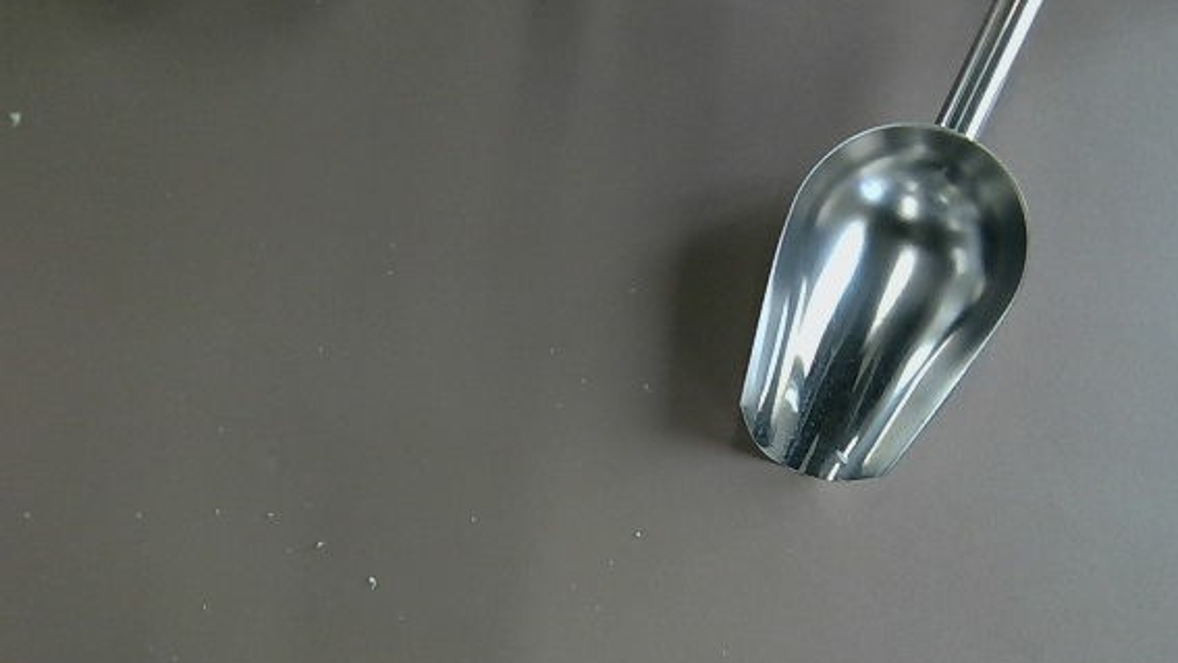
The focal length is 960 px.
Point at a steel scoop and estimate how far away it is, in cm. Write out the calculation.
Location: (898, 264)
Opposite edges: (816, 168), (1024, 223)
Size in pixels = sqrt((1024 - 816)^2 + (223 - 168)^2) = 215 px
Real size ≈ 8.6 cm
Depth = focal length * real size / size in pixels = 960 * 8.6 / 215 = 38.4 cm
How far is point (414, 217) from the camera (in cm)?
42.1
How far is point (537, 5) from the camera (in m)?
0.432
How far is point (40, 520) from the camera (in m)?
0.404
